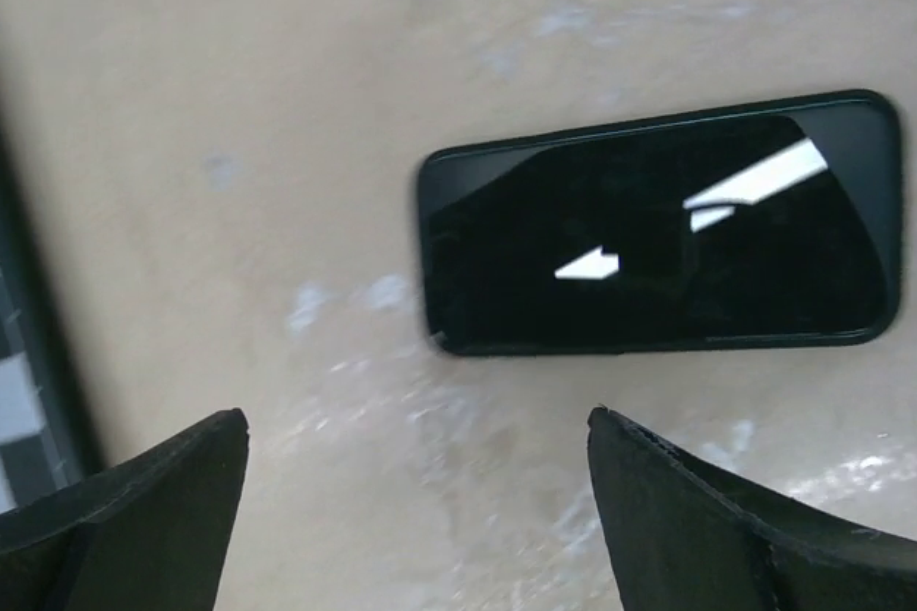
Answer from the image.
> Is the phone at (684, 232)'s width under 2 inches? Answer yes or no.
no
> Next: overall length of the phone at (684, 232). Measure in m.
0.150 metres
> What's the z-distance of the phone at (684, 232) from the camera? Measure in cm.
20.4 centimetres
